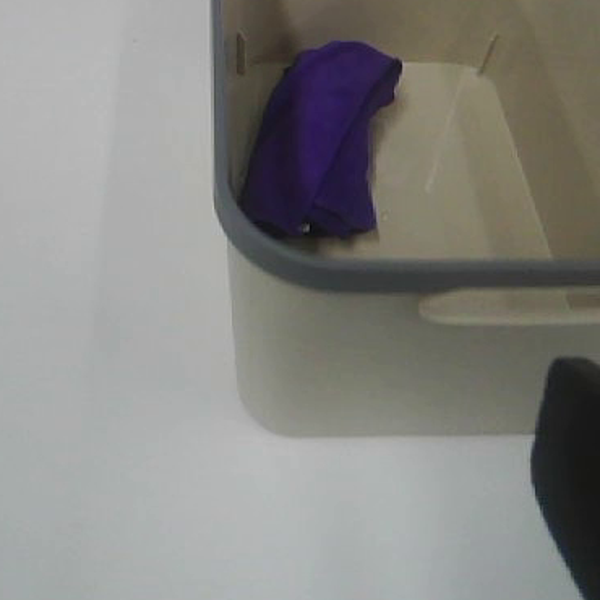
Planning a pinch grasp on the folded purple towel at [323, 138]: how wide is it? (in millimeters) 81
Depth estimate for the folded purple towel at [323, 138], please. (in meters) 0.540
